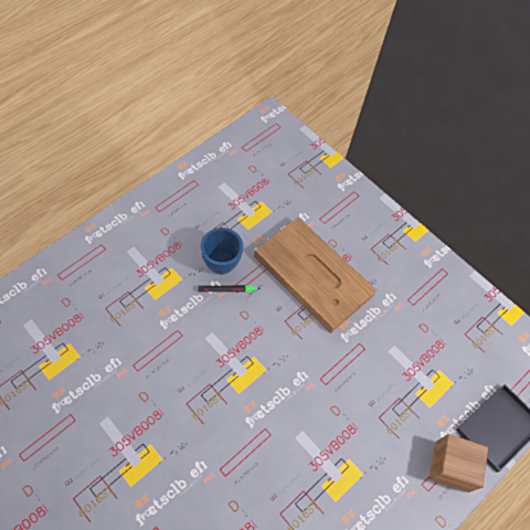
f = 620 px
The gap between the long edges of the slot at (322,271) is 21 mm.
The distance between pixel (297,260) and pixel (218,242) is 116 mm.
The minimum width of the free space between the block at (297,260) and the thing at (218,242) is 22 mm.
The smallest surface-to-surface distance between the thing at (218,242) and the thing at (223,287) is 16 mm.
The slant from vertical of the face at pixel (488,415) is 90 degrees.
